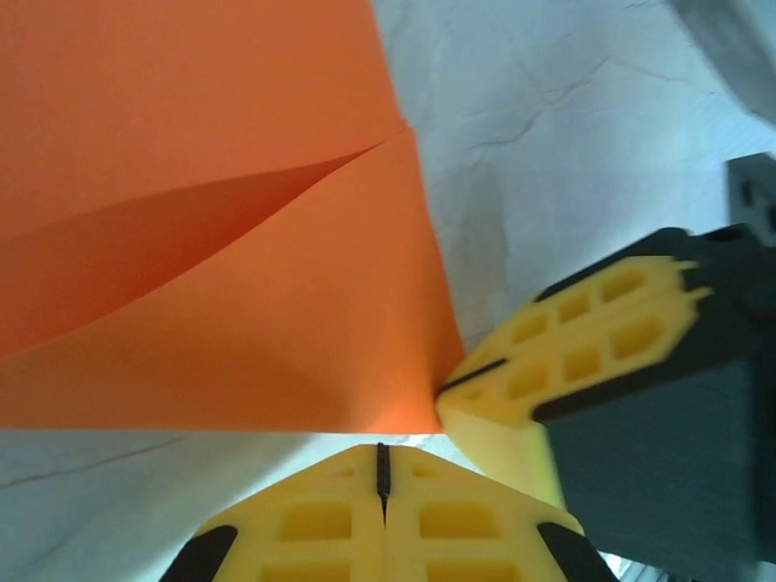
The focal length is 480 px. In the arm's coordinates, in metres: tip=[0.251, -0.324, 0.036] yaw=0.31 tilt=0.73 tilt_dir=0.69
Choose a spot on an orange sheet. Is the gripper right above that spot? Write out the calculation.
Orange sheet: pixel (220, 257)
Spot straight below the gripper: (338, 441)
Offset right in the picture: about -0.024 m
Offset up in the picture: about 0.043 m
Picture right, in the arm's axes = (cos(yaw), sin(yaw)) = (cos(0.31), sin(0.31)) = (0.952, 0.305)
Picture up, in the arm's axes = (-sin(yaw), cos(yaw)) = (-0.305, 0.952)
Move = offset right * picture right + offset up * picture up = -0.024 * (0.952, 0.305) + 0.043 * (-0.305, 0.952) = (-0.036, 0.034) m
New position = tip + move = (0.251, -0.324) + (-0.036, 0.034) = (0.215, -0.290) m
Distance to move = sqrt((-0.036)^2 + 0.034^2) = 0.050 m
Lined up (within 0.02 m)? 0.050 >= 0.02, so no
